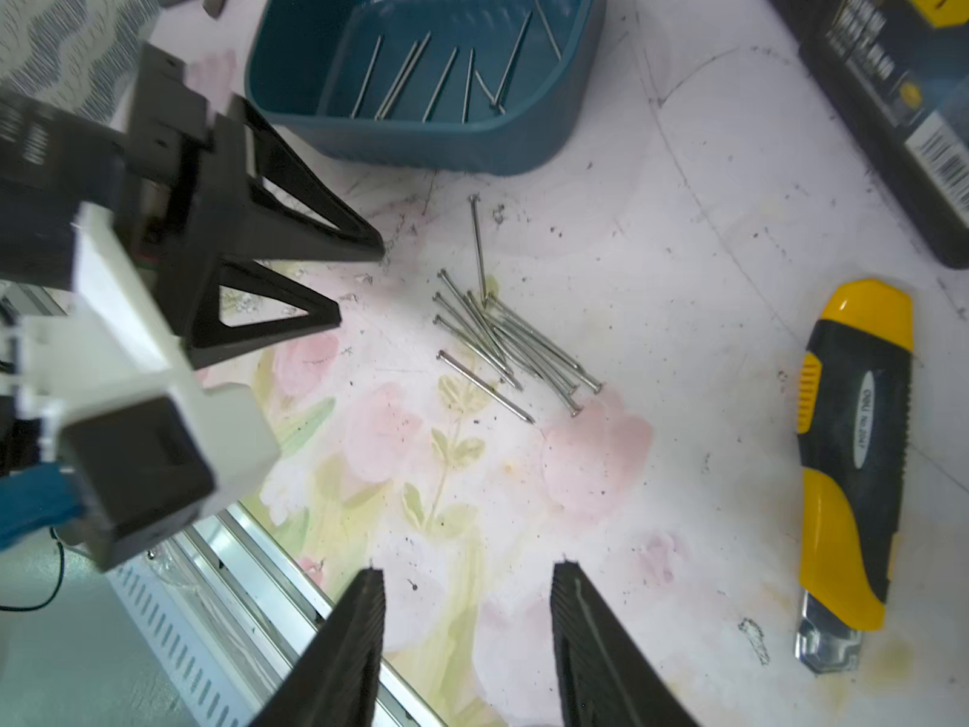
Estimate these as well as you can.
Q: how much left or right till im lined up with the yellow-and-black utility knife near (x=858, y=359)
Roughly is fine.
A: right: 17 cm
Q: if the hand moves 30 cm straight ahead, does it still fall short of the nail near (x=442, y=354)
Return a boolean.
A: false
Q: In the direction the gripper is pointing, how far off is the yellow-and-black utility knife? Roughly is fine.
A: 9 cm
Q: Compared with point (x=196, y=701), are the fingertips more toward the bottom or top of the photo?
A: top
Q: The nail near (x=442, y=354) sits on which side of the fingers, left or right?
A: left
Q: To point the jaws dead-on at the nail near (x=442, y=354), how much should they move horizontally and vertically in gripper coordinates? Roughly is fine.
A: left: 2 cm; down: 3 cm
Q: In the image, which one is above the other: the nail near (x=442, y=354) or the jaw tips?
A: the nail near (x=442, y=354)
